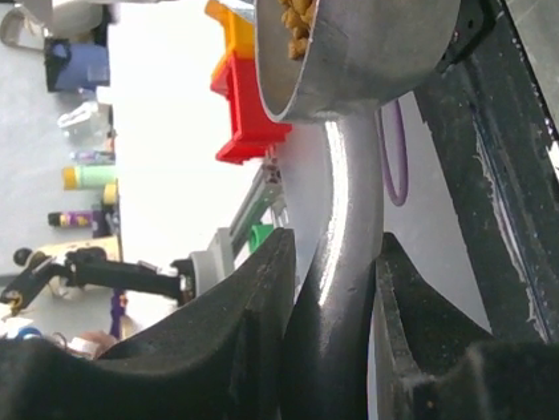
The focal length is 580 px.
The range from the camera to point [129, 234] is 237.4 cm.
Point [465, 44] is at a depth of 41.1 cm.
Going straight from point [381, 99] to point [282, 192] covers 74.0 cm.
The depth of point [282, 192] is 86.7 cm.
